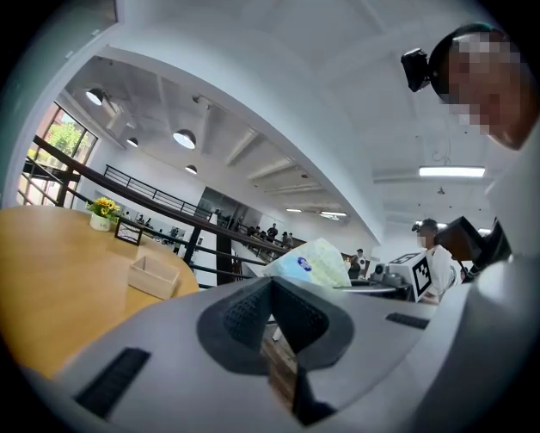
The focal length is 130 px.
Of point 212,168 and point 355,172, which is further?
point 212,168

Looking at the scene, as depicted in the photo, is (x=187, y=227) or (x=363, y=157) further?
(x=187, y=227)

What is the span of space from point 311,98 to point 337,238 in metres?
5.000

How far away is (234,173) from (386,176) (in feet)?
17.384

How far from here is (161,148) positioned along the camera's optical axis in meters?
3.730

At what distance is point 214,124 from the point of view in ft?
9.646

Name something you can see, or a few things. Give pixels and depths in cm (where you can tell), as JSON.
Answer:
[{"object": "box", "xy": [153, 276], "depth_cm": 28.9}, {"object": "packet", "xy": [308, 264]}]

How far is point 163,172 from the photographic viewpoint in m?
4.249

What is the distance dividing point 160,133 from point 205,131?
221.5 centimetres

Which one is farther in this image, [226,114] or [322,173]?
[226,114]

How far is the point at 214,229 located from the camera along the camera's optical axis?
2.913 feet

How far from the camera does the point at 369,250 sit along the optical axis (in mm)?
4008

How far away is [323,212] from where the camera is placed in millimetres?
5102

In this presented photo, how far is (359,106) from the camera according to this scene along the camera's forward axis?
1.409m

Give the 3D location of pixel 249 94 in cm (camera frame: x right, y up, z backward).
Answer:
(-18.3, 111.9, -91.5)

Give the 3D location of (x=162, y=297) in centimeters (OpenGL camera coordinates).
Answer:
(-33.2, -25.4, -29.7)

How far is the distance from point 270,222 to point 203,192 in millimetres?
3423

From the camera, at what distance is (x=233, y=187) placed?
542.2cm
